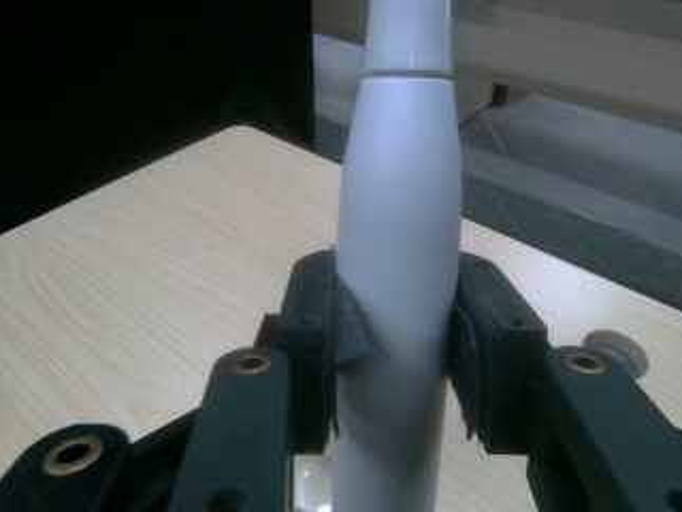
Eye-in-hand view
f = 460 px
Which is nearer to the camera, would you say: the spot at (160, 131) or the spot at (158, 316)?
the spot at (158, 316)
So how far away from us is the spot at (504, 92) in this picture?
roughly 244.1 cm
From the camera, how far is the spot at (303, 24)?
roughly 137.6 cm
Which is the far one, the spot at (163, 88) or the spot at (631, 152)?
the spot at (631, 152)
